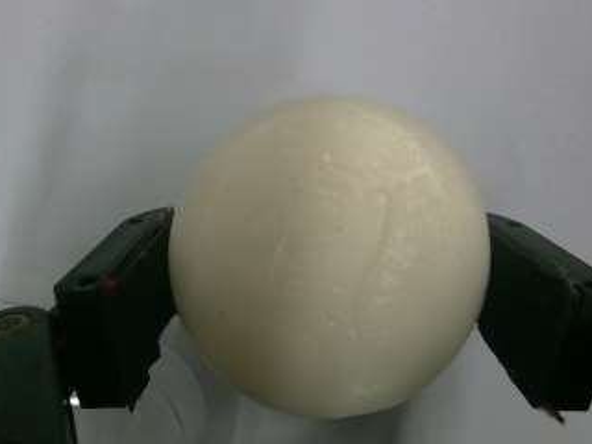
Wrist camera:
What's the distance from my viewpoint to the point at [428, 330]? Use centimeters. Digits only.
6.9
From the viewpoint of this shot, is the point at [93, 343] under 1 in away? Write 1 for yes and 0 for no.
0
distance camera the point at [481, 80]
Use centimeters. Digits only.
11.3
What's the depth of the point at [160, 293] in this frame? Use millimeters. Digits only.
80
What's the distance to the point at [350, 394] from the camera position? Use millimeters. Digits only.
68
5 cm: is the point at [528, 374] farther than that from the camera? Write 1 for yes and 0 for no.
1
